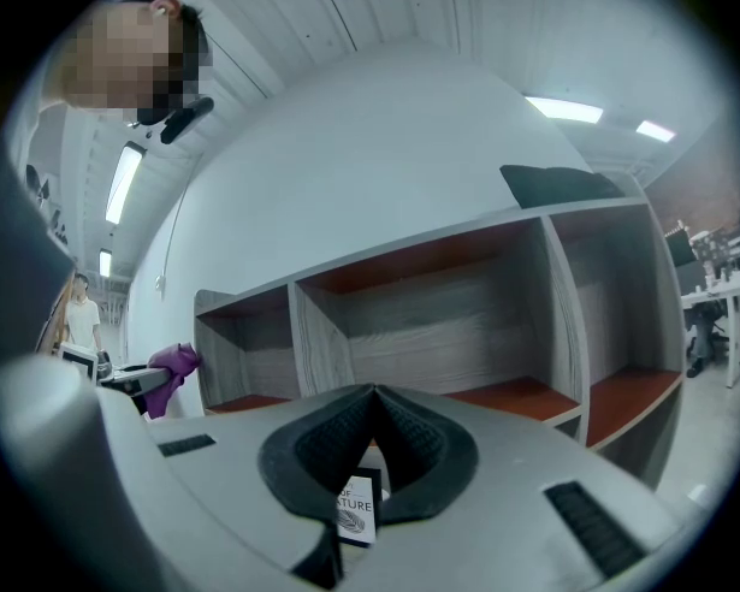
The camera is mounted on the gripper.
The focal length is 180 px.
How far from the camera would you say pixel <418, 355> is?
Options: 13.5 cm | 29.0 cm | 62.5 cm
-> 29.0 cm
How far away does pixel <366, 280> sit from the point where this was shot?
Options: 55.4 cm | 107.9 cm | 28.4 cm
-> 28.4 cm
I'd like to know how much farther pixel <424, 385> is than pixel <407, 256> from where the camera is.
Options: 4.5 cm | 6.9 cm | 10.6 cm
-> 6.9 cm
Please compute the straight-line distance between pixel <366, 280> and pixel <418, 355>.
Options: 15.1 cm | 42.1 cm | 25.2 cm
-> 15.1 cm
